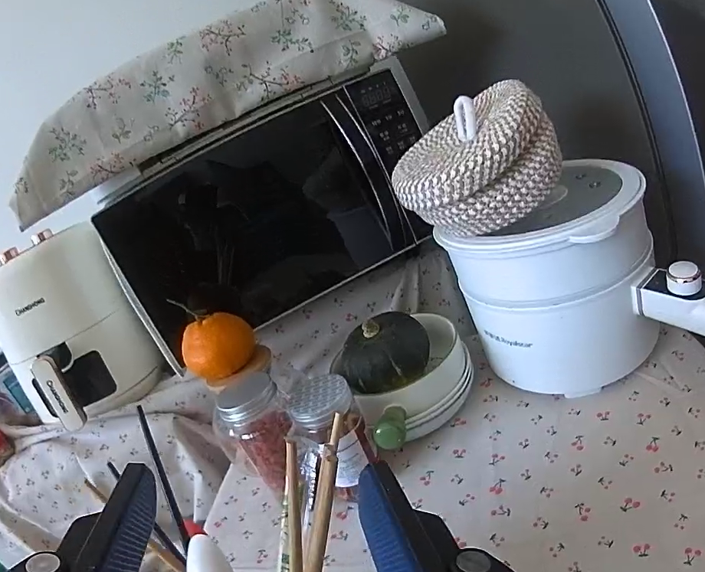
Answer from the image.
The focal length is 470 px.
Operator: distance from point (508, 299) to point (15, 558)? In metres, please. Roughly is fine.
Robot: 0.84 m
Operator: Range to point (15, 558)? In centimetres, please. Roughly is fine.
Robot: 55 cm
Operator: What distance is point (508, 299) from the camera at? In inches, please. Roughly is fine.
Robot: 16 in
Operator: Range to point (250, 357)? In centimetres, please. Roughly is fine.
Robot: 51 cm
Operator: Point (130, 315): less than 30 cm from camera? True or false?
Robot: false
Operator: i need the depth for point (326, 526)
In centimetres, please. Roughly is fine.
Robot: 20 cm
